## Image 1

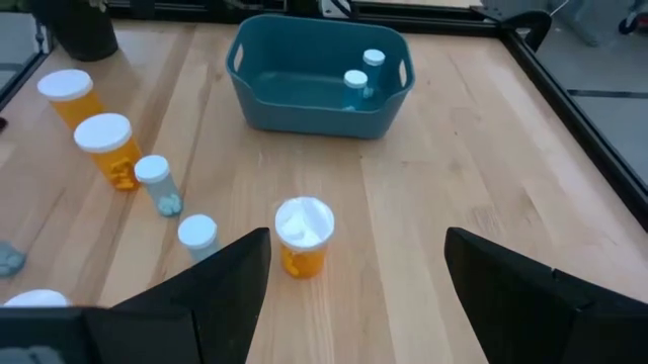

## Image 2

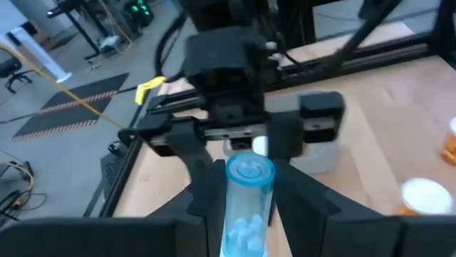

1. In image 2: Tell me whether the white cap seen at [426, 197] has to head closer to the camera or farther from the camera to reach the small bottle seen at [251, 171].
Closer.
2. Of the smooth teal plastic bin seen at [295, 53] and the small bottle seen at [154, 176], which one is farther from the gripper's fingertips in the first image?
The smooth teal plastic bin.
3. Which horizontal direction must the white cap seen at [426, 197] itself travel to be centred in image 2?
Left.
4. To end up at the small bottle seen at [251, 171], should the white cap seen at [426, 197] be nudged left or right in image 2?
Left.
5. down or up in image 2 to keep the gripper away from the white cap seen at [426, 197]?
Up.
